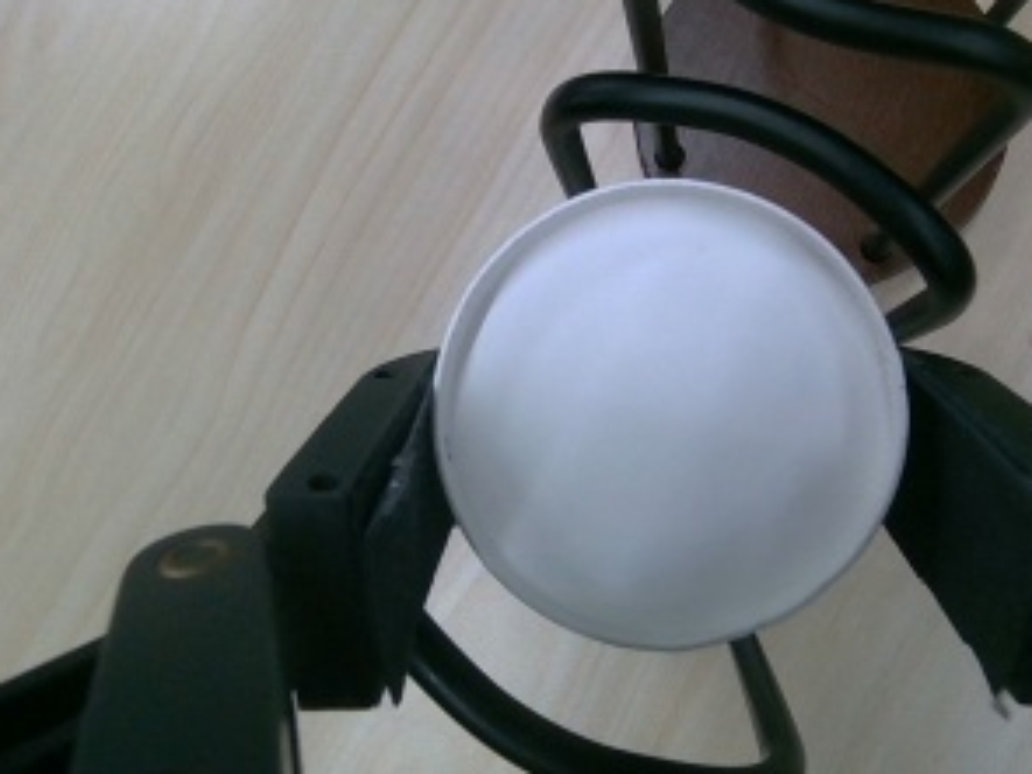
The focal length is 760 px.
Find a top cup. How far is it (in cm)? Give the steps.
Pixel: (673, 415)
Edges: (563, 203), (771, 620)
Span in pixels = √((771 - 563)² + (620 - 203)²) = 466 px
Actual span ≈ 5.1 cm
Depth = focal length × actual span / span in pixels = 760 × 5.1 / 466 = 8.3 cm
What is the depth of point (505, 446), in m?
0.09
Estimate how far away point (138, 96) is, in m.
0.25
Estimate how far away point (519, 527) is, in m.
0.08
